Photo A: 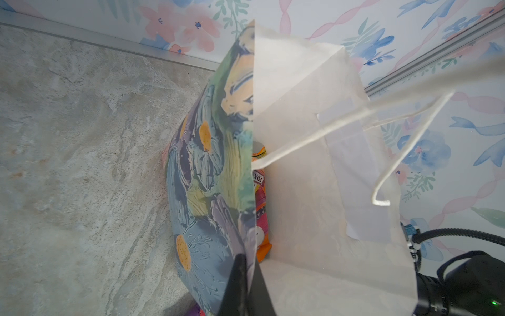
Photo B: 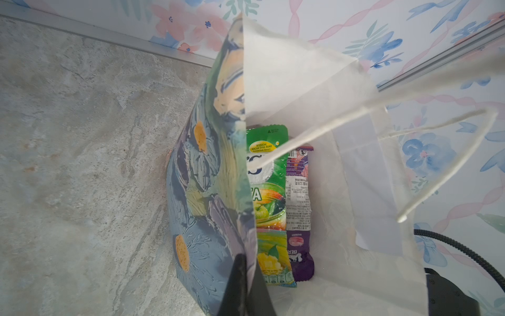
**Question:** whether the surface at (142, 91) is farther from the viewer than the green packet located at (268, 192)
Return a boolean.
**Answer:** True

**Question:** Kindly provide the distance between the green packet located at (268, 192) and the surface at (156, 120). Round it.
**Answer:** 25cm.

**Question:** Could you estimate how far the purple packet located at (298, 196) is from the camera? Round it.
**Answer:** 20cm.

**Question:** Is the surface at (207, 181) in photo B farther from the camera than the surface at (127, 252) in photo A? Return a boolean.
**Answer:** False

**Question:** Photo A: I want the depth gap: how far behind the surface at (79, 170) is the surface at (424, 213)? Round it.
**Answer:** 41cm.

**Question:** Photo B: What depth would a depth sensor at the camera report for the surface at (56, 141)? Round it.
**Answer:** 24cm.

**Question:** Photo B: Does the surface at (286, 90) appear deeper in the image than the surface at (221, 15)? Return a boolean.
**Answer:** False

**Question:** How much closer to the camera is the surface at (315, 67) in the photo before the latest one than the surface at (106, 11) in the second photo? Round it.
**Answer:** 13cm.

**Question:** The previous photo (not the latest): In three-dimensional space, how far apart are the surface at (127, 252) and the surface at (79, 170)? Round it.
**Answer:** 13cm.

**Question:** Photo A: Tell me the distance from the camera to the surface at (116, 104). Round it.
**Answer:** 29cm.

